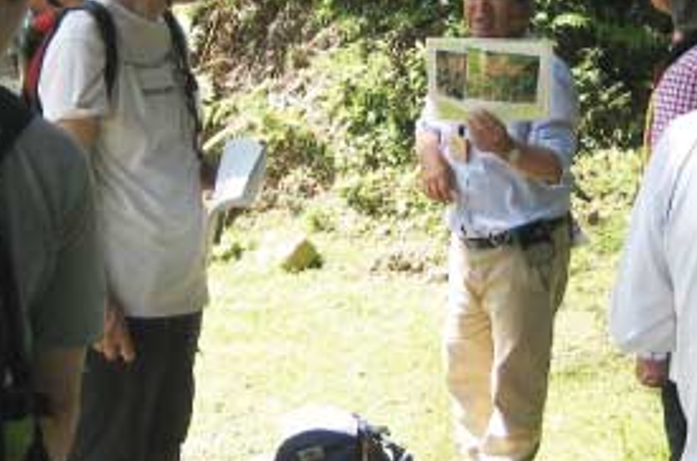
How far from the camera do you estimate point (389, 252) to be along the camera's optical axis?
8958mm

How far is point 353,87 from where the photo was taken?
9.92 meters

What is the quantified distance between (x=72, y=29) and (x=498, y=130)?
151 cm

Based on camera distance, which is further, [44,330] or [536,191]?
[536,191]

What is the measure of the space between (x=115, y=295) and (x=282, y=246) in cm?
480

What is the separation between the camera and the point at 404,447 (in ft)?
20.1

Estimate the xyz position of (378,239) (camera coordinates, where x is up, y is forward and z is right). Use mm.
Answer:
(-56, 9177, 200)

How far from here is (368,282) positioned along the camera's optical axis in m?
8.61

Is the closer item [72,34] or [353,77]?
[72,34]

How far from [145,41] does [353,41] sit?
6.08 metres

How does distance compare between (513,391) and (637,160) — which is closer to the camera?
(513,391)

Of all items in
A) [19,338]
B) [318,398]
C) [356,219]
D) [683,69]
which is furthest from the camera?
[356,219]

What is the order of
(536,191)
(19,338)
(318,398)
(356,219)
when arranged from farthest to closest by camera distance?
(356,219) > (318,398) > (536,191) > (19,338)

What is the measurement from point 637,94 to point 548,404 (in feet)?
13.7

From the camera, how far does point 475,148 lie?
5.09m

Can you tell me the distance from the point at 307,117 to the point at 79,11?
6014 millimetres

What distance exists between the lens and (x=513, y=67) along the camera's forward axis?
4.78 m

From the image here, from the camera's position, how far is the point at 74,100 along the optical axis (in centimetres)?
407

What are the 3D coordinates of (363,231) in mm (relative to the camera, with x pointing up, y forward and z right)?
(-7, 9283, 102)

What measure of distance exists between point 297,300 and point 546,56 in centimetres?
386

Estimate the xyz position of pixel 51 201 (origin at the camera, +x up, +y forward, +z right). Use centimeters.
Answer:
(5, 251, -52)

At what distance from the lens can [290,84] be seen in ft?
34.3

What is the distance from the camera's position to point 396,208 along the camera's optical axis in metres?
9.32
